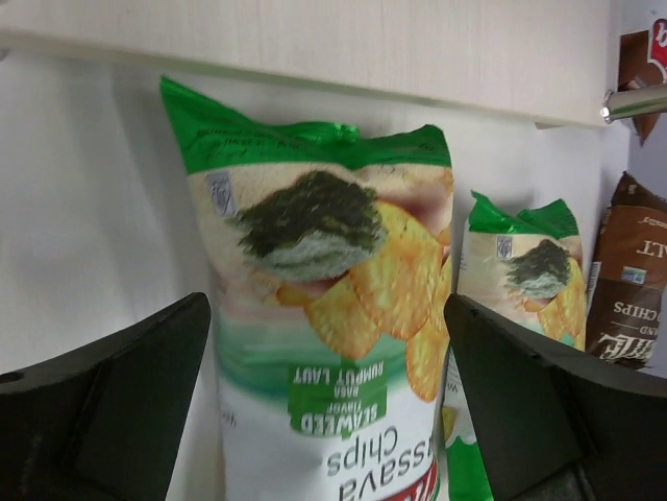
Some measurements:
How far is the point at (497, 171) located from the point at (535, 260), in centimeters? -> 12.1 centimeters
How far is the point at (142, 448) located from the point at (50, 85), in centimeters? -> 15.5 centimeters
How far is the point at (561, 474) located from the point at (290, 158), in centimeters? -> 13.5 centimeters
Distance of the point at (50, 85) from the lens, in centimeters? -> 16.7 centimeters
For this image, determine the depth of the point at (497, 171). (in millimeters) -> 388 millimeters
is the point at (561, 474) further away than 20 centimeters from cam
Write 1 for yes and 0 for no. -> 0
